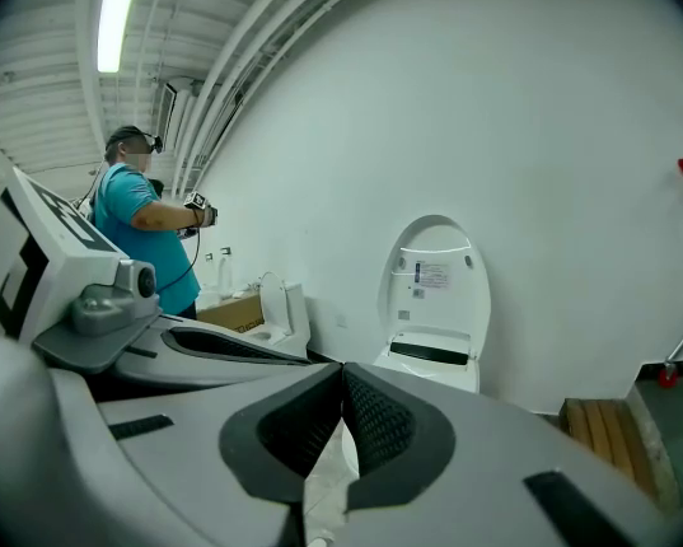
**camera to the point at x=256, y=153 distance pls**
159.5 centimetres

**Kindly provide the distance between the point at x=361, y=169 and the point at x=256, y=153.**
128.9 centimetres

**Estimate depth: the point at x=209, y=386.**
6.4 centimetres

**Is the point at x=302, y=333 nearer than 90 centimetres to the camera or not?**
no

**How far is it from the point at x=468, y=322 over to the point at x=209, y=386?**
78.0 centimetres

